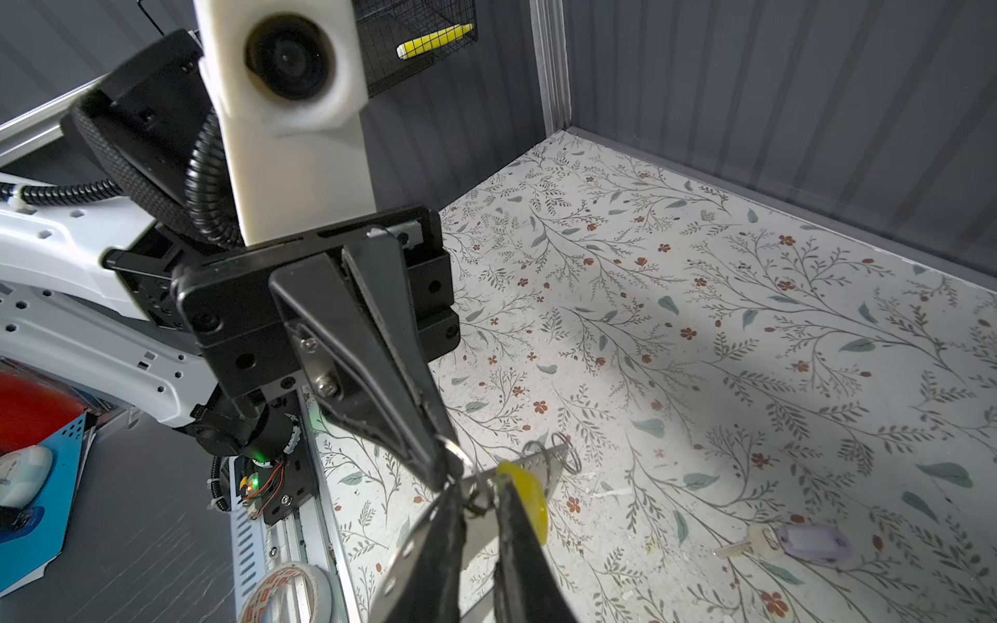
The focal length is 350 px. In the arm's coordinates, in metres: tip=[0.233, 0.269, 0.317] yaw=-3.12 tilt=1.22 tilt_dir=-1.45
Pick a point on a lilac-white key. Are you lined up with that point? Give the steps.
Lilac-white key: at (809, 542)
Where the gripper would land if it went straight down: (485, 505)
Offset right in the image ≈ 0.202 m
Offset up in the image ≈ 0.037 m (as if seen from straight overhead; perspective puts the point's pixel below the landing spot)
Image right, in the arm's axes = (cos(yaw), sin(yaw)) = (cos(-3.12), sin(-3.12)) = (-1.000, -0.022)
Image up, in the arm's axes = (-sin(yaw), cos(yaw)) = (0.022, -1.000)
Move = offset right · image right + offset up · image up = 0.202 · (-1.000, -0.022) + 0.037 · (0.022, -1.000) = (-0.201, -0.041) m
Target = tip + move = (0.233, 0.269) + (-0.201, -0.041) = (0.032, 0.228) m
Length of the move = √((-0.201)² + (-0.041)²) = 0.205 m
Lined up (within 0.02 m)? 0.205 ≥ 0.02, so no
